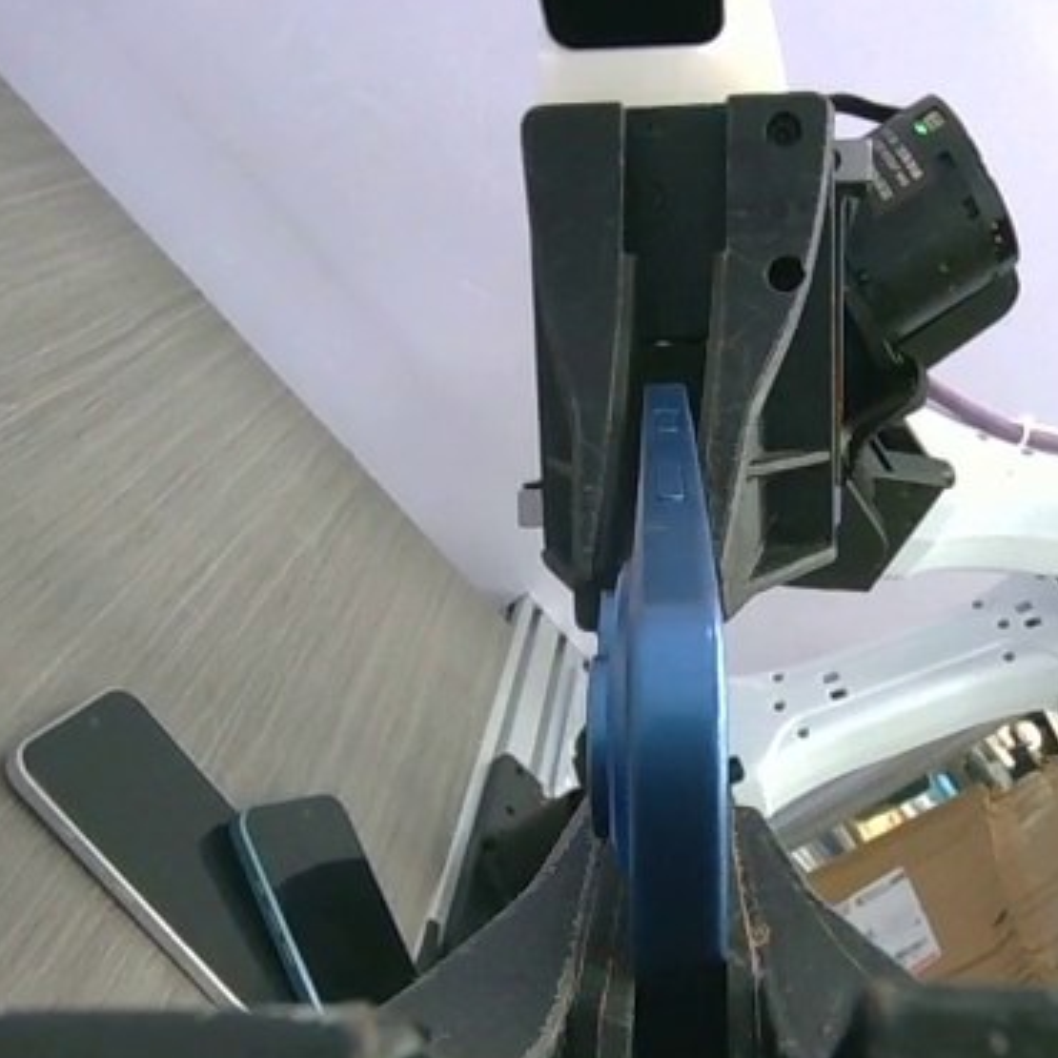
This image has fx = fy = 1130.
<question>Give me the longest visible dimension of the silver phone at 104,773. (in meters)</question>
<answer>Approximately 0.126 m.</answer>
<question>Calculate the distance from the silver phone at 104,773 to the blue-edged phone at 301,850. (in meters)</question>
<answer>Approximately 0.086 m.</answer>
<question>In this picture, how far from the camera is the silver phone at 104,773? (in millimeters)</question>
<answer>Approximately 414 mm.</answer>
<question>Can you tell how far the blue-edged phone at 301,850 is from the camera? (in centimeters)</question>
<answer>Approximately 46.9 cm.</answer>
